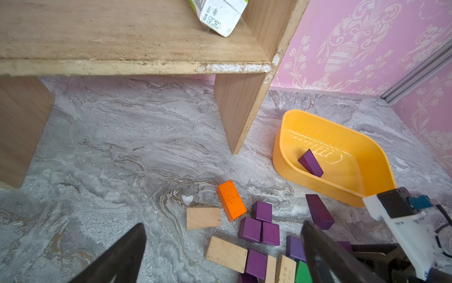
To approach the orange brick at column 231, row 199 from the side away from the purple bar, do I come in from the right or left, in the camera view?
Left
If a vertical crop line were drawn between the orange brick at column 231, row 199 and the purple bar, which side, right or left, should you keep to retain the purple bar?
Right
